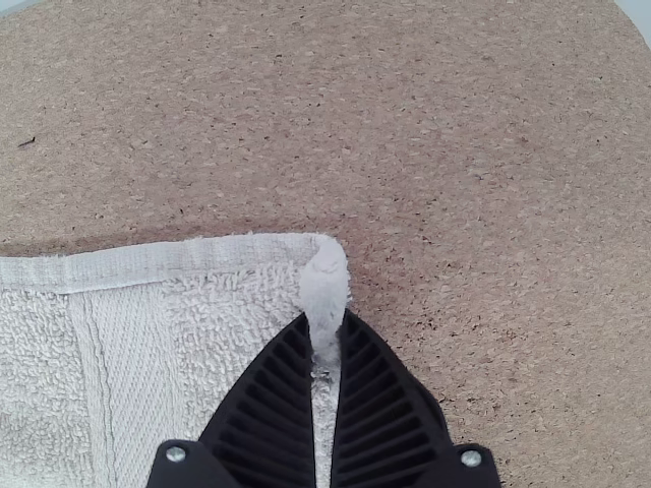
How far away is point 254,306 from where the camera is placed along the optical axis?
0.127 m

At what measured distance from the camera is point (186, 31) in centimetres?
12.9

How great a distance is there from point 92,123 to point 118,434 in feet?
0.264

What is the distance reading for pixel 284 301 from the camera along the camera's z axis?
0.417 ft

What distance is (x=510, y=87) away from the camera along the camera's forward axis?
0.127 metres

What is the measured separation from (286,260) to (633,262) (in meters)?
0.088

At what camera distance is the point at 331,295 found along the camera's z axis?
125mm

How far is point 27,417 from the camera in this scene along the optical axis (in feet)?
0.421

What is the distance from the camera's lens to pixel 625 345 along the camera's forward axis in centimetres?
12.6

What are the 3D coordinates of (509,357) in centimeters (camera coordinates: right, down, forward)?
(4.2, 2.4, 12.6)

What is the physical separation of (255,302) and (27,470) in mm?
88

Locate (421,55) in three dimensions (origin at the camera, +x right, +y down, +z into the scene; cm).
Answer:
(2.2, -4.9, 12.8)

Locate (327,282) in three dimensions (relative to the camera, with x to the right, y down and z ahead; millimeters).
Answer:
(-1, 6, 125)

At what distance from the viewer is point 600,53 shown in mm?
127

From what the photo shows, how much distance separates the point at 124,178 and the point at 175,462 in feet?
0.237

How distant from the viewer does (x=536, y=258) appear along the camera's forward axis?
0.414ft

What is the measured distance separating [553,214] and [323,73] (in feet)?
0.213

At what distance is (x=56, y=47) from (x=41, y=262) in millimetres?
61
